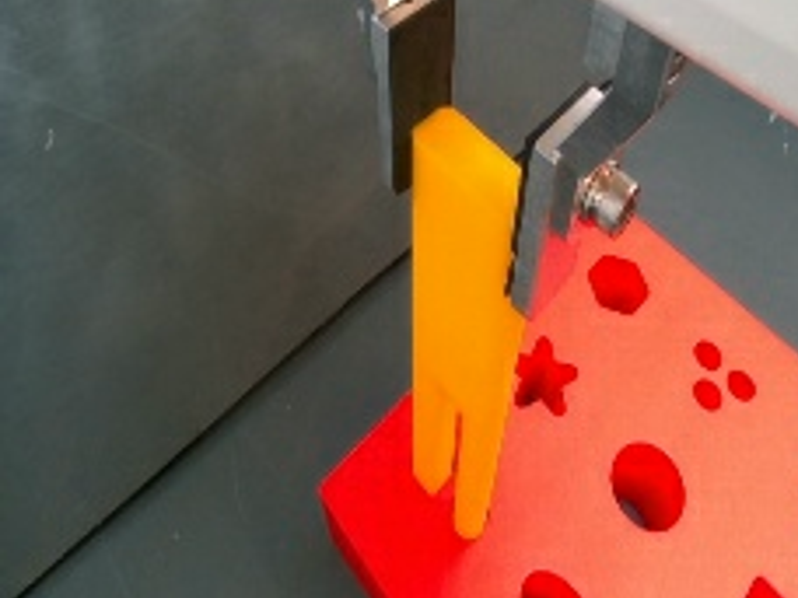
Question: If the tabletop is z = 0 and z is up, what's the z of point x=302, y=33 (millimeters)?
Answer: 107 mm

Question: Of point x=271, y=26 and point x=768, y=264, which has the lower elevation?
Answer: point x=768, y=264

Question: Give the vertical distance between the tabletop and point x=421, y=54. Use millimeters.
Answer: 216 mm

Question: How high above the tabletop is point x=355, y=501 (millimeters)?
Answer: 49 mm

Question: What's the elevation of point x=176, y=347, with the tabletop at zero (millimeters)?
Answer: 43 mm

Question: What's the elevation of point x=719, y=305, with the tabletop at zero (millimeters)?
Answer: 51 mm

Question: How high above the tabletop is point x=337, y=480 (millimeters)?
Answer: 49 mm

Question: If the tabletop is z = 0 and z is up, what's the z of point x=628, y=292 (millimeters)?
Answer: 35 mm

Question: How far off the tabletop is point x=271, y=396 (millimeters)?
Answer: 0 mm

